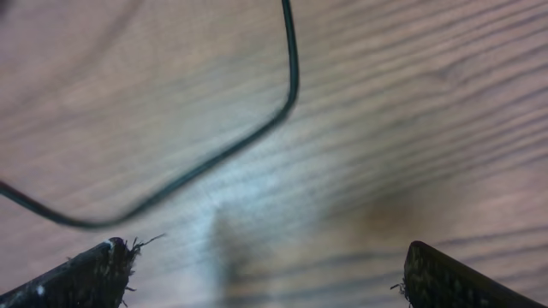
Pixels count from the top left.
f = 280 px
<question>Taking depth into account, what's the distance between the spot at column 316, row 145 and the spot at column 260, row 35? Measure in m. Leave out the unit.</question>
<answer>0.074</answer>
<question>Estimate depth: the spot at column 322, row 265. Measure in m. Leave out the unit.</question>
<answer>0.141</answer>
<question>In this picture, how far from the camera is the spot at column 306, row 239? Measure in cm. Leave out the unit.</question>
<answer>14.4</answer>
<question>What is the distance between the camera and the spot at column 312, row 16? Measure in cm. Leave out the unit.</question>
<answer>16.2</answer>
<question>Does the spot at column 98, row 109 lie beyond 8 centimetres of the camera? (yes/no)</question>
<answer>Yes</answer>
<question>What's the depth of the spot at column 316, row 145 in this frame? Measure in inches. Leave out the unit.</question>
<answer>5.9</answer>
